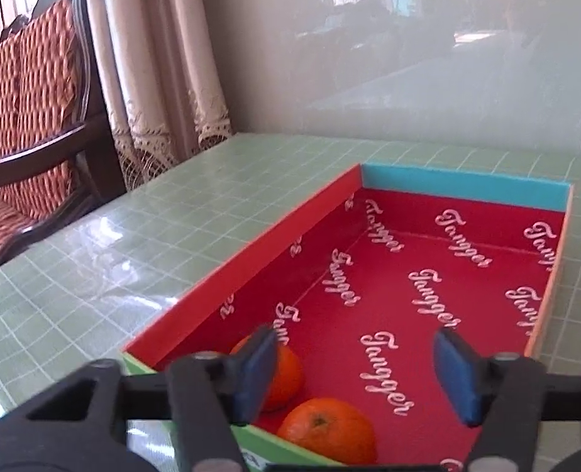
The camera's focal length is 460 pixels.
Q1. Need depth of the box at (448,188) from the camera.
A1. 32.2 centimeters.

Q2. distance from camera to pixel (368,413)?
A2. 21.6 centimeters.

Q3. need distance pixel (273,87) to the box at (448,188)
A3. 45.5 centimeters.

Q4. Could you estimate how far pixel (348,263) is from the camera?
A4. 33.8 centimeters.

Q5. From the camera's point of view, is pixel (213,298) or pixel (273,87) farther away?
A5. Pixel (273,87).

